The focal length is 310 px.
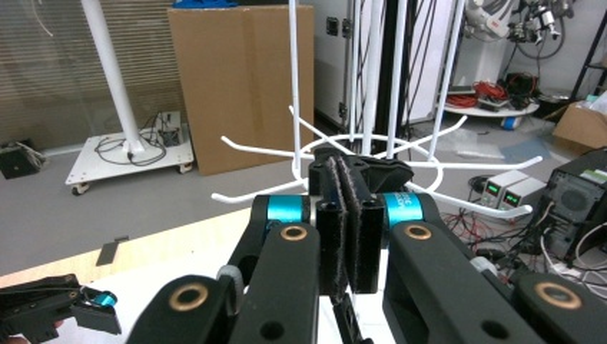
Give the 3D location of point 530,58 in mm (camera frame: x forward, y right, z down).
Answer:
(2826, 2081, -1038)

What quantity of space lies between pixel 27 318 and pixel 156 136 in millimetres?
2050

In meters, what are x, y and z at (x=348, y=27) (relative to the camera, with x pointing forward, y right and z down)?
(1.953, 0.286, -0.903)

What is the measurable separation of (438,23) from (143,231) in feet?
6.953

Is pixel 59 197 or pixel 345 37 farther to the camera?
pixel 345 37

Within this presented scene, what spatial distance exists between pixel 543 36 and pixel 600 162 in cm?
167.3

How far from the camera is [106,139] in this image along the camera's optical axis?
7.072ft

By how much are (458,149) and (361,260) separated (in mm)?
2347

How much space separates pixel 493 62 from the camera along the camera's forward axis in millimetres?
2558

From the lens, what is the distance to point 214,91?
168.8 centimetres

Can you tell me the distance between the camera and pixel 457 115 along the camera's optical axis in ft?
8.745

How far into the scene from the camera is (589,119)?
1919 mm

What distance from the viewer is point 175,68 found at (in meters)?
2.166

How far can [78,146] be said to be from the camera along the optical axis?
2.199m

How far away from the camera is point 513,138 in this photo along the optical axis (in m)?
2.311

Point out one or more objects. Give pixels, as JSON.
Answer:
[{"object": "strap", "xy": [344, 317]}]

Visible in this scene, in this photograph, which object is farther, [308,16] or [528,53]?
[528,53]

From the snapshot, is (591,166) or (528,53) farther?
(528,53)
